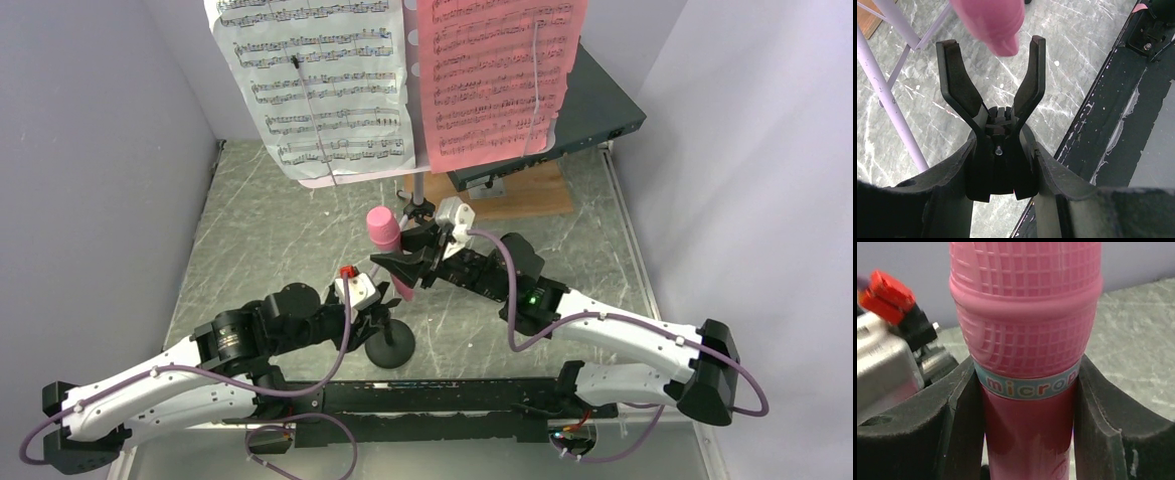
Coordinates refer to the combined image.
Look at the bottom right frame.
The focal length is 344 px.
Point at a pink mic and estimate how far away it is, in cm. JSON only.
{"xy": [1023, 285], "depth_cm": 8.4}
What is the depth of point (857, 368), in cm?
13.2
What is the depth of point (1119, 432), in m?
0.065
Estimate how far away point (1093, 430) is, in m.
0.074
